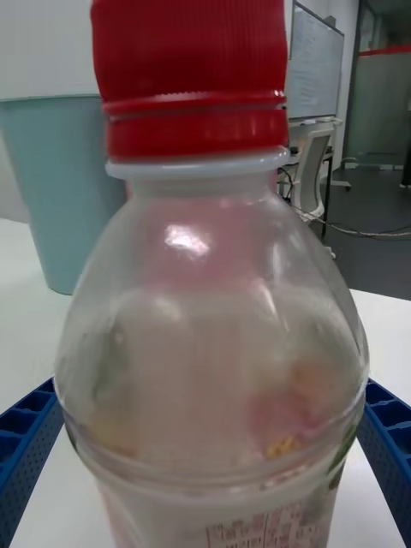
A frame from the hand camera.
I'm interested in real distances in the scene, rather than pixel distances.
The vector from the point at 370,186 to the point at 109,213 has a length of 5.1 meters.
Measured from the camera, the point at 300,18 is 2.9 meters away.
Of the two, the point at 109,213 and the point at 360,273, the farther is the point at 360,273.
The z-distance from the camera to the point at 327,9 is 4.1 meters.
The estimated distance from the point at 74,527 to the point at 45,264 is 0.3 meters.
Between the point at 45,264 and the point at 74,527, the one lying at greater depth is the point at 45,264.
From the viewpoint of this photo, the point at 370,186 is 4.6 meters away.
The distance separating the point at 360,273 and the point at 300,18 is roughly 2.3 meters.
